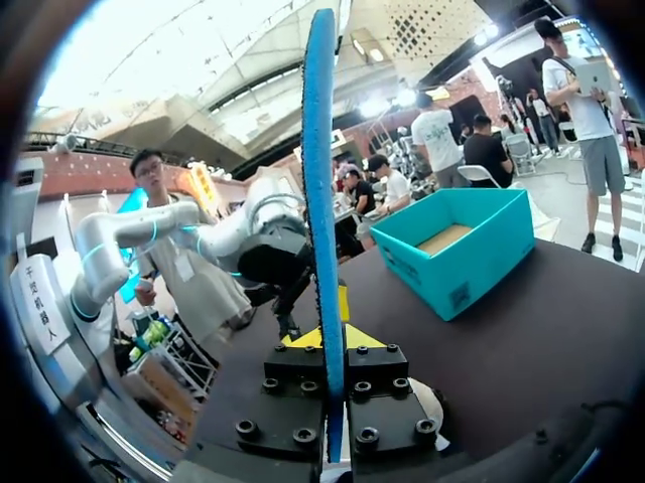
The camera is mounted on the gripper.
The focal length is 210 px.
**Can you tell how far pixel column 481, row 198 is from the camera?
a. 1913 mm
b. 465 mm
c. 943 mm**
b. 465 mm

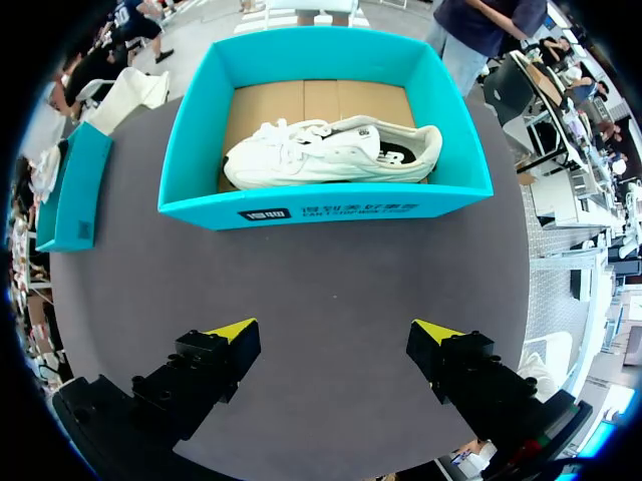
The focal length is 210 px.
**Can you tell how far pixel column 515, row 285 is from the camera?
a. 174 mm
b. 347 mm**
b. 347 mm

